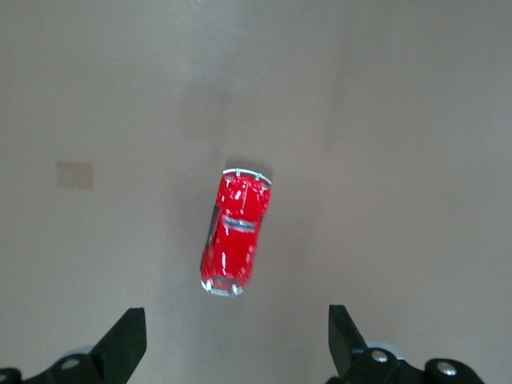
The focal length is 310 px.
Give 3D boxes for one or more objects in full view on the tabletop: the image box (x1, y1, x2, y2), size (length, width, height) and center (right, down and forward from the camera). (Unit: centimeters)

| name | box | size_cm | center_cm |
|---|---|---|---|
| red toy car | [200, 168, 271, 297] | [11.7, 4.4, 2.7] | [-2.0, 3.9, 27.5] |

